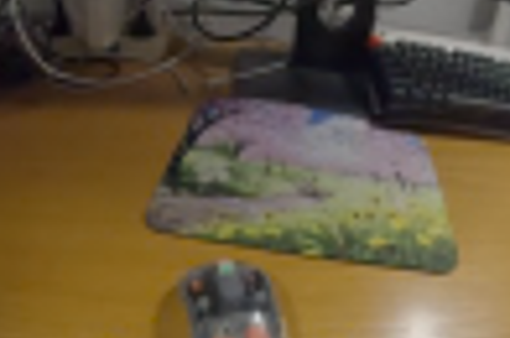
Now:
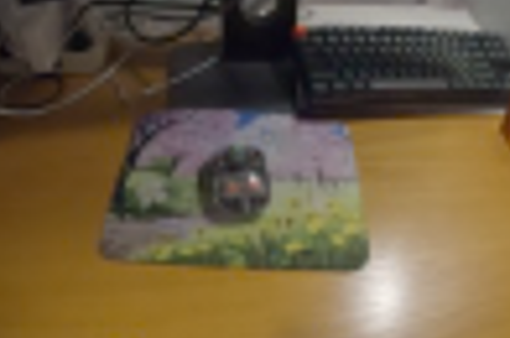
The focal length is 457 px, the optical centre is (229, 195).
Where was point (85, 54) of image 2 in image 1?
[146, 43]
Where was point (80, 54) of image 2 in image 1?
[140, 41]
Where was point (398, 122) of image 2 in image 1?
[470, 142]
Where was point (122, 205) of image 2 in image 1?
[177, 179]
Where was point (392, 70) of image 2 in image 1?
[468, 88]
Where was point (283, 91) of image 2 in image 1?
[356, 99]
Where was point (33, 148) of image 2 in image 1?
[79, 118]
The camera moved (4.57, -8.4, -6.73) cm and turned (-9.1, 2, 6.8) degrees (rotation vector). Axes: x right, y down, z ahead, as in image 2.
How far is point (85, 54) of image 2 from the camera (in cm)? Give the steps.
In image 1: (146, 43)
Lens distortion: too large to triangulate
Depth by eye ≈ 63.0 cm
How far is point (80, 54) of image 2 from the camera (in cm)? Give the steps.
In image 1: (140, 41)
Lens distortion: too large to triangulate
Depth by eye ≈ 62.9 cm
